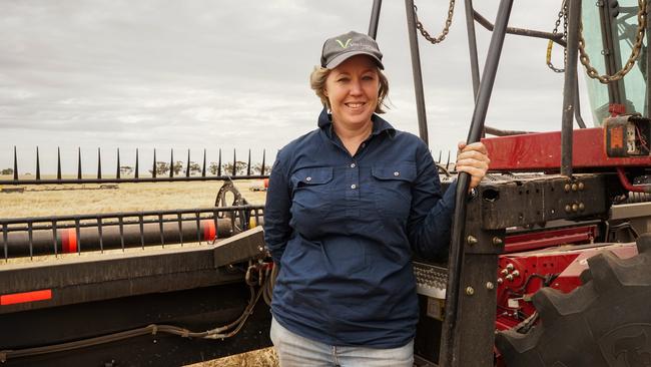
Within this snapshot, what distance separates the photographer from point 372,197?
1793 mm

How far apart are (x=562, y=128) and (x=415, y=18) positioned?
1.01 meters

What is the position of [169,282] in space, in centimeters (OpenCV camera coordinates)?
(-82, 52, 286)

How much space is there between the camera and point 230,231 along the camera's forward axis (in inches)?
147

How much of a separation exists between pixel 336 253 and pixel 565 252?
1510 millimetres

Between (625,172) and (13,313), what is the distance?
2.97 meters

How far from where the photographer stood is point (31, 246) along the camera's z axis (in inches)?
120

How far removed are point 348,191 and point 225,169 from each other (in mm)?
2579

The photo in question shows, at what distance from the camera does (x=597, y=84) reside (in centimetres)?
394

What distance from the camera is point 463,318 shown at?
1823 millimetres

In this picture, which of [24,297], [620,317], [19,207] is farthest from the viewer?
[19,207]

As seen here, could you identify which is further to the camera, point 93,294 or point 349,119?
point 93,294

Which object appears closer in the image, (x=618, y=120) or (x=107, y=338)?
(x=618, y=120)

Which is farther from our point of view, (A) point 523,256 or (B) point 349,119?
(A) point 523,256

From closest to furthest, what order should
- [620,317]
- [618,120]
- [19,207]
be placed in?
1. [620,317]
2. [618,120]
3. [19,207]

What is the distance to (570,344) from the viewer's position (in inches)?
71.7

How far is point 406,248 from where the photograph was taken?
185cm

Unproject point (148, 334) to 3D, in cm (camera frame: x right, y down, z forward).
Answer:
(-95, 81, 292)

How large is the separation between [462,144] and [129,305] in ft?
6.57

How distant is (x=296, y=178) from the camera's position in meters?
1.94

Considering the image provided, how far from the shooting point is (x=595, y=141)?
2.53 meters

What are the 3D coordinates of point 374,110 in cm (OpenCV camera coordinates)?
(17, -26, 195)

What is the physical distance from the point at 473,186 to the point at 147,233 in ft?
7.97
